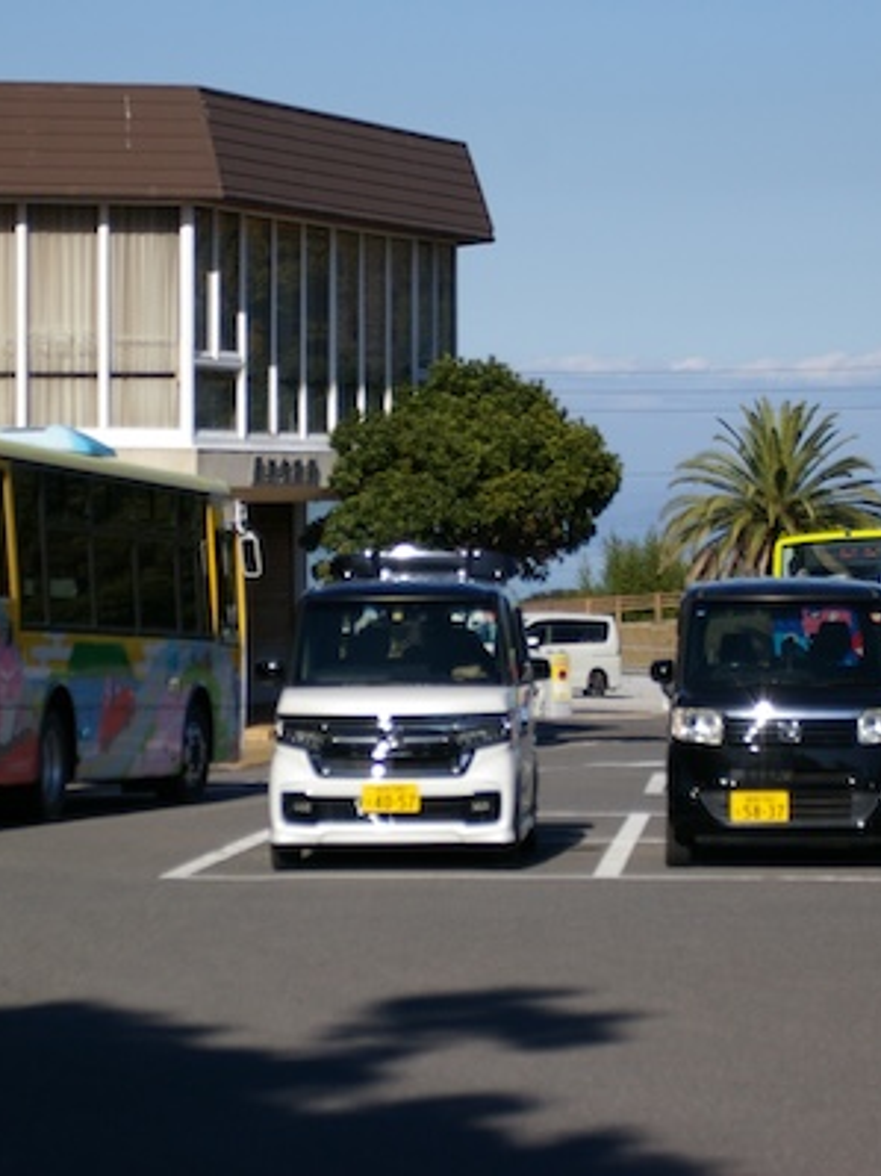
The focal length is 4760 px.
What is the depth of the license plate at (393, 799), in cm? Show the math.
Edges: (358, 799), (421, 799)
Actual size ≈ 36.0 cm
Apparent size = 421 − 358 = 63 px
Distance = focal length × actual size / apparent size = 4760 × 36.0 / 63 = 2720.0 cm
